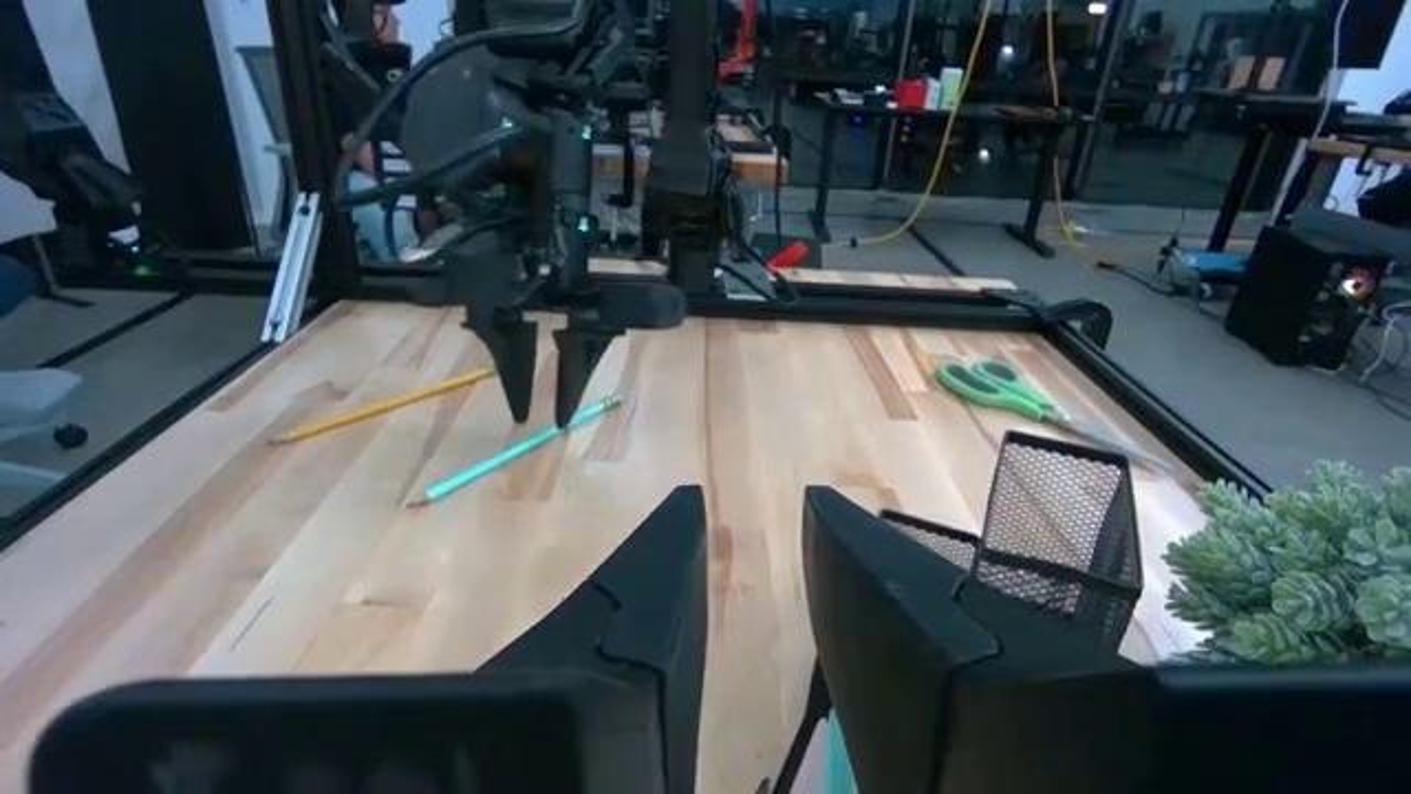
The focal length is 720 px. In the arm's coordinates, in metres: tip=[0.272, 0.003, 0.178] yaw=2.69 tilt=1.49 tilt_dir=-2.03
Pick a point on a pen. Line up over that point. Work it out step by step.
Pen: pixel (512, 451)
Going straight down, the gripper lands: below the picture
Error right in the picture ≈ -0.129 m
Error up in the picture ≈ 0.331 m
Picture right, in the arm's axes = (cos(yaw), sin(yaw)) = (cos(2.69), sin(2.69)) = (-0.900, 0.436)
Picture up, in the arm's axes = (-sin(yaw), cos(yaw)) = (-0.436, -0.900)
Move = error right * picture right + error up * picture up = -0.129 * (-0.900, 0.436) + 0.331 * (-0.436, -0.900) = (-0.028, -0.354) m
New position = tip + move = (0.272, 0.003) + (-0.028, -0.354) = (0.244, -0.351) m
Length of the move = sqrt((-0.028)^2 + (-0.354)^2) = 0.355 m
Lined up before moving (within 0.02 m)? 0.355 >= 0.02, so no
